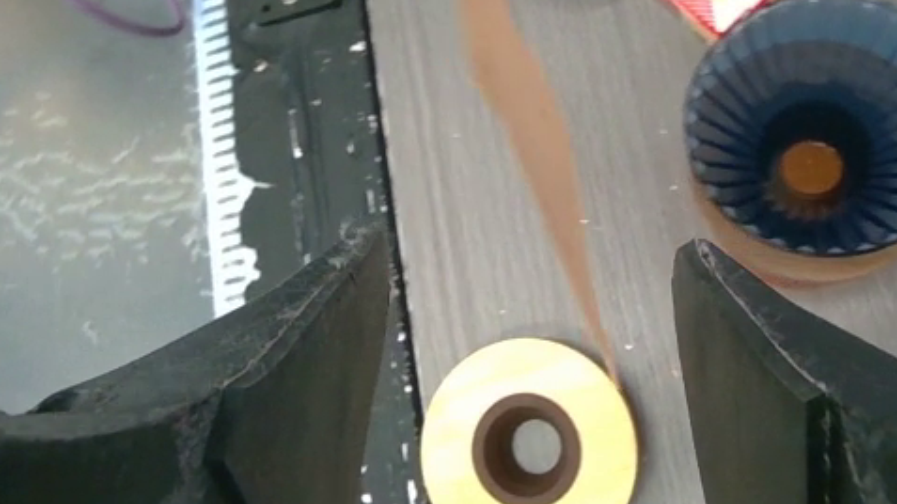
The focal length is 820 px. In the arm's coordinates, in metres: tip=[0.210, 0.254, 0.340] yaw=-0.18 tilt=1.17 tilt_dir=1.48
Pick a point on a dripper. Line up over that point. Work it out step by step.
Dripper: at (828, 121)
Where the gripper would land: (655, 351)
Error right in the picture ≈ 0.084 m
Error up in the picture ≈ 0.084 m
Picture right, in the arm's axes = (cos(yaw), sin(yaw)) = (cos(-0.18), sin(-0.18)) = (0.984, -0.179)
Picture up, in the arm's axes = (-sin(yaw), cos(yaw)) = (0.179, 0.984)
Move = error right * picture right + error up * picture up = 0.084 * (0.984, -0.179) + 0.084 * (0.179, 0.984) = (0.098, 0.068) m
Target = tip + move = (0.210, 0.254) + (0.098, 0.068) = (0.308, 0.322) m
Length of the move = sqrt(0.098^2 + 0.068^2) = 0.119 m
Lined up to begin with (within 0.02 m)? 0.119 >= 0.02, so no
